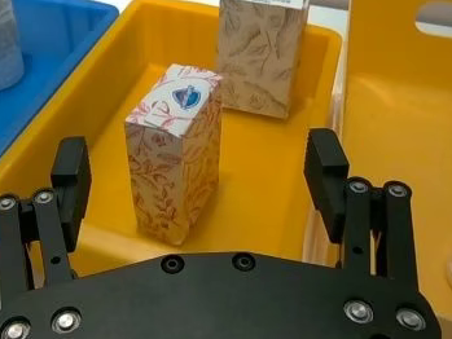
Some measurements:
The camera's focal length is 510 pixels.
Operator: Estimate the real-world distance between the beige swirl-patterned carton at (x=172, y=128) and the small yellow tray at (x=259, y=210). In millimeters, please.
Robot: About 121 millimeters.
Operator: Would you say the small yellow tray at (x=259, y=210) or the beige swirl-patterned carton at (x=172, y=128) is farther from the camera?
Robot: That would be the small yellow tray.
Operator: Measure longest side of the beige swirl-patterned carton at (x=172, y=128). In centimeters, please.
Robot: My estimate is 11.5 centimeters.
